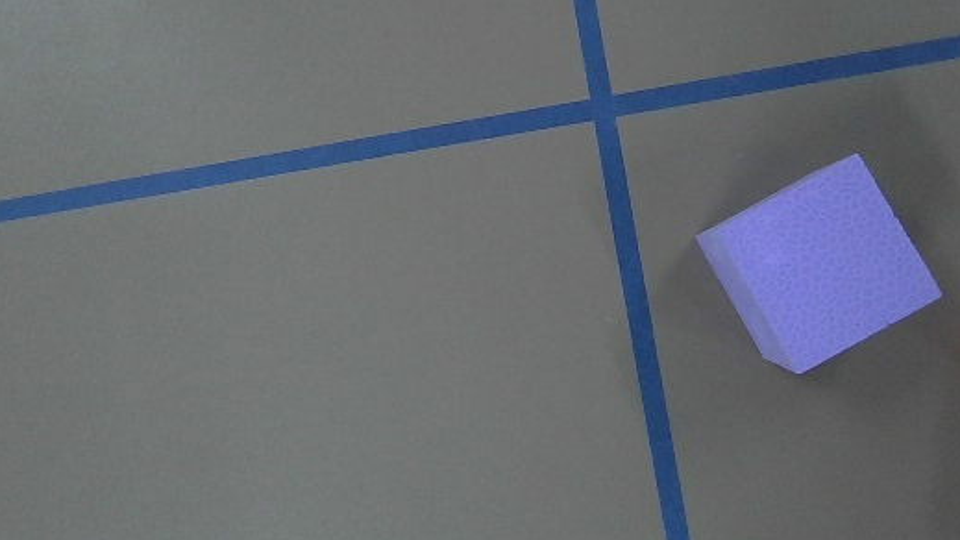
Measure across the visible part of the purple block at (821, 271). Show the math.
Real size: about 6.3 cm
Endpoints: (777, 192), (861, 343)
Size in pixels = sqrt((861 - 777)^2 + (343 - 192)^2) = 173 px
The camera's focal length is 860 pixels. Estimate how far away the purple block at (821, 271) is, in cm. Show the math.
Distance = focal length * real size / size in pixels = 860 * 6.3 / 173 = 31.3 cm
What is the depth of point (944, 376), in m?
0.373
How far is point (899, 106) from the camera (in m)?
0.379
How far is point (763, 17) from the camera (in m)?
0.385
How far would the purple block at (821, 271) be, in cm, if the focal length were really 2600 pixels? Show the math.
Distance = focal length * real size / size in pixels = 2600 * 6.3 / 173 = 94.7 cm
